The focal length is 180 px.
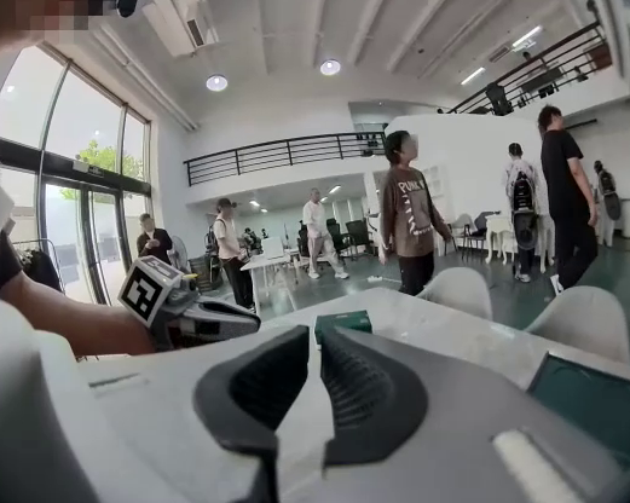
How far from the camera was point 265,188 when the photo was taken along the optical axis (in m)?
4.843

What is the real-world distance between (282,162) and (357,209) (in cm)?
331.7

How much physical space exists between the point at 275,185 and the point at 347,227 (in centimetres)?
232.3

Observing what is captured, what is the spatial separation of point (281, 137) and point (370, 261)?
4224mm

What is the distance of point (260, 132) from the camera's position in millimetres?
4496

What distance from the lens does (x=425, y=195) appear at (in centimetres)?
130.5

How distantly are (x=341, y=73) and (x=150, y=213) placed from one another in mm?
6973

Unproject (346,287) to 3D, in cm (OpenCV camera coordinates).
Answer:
(52.5, 60.1, 302.1)

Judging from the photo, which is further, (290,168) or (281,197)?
(281,197)

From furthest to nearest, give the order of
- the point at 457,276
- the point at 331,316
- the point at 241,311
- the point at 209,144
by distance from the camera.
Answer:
1. the point at 209,144
2. the point at 457,276
3. the point at 331,316
4. the point at 241,311

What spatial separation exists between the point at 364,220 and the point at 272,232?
3.307 m

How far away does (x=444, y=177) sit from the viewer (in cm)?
321.4

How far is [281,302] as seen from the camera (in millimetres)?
2741

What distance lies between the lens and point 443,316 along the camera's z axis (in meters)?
0.541

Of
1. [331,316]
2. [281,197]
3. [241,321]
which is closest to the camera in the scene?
[241,321]

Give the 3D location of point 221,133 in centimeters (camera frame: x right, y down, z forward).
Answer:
(-273.9, -341.1, 434.5)

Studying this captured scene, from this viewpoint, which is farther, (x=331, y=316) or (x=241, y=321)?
(x=331, y=316)

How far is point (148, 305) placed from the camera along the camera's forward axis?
184 mm

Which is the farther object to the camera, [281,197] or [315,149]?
[281,197]

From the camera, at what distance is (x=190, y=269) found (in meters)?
4.011

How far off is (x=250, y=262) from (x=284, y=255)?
479 mm

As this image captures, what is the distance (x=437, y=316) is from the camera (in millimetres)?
552

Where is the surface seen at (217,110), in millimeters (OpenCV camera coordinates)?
(-2969, -4193, 4162)
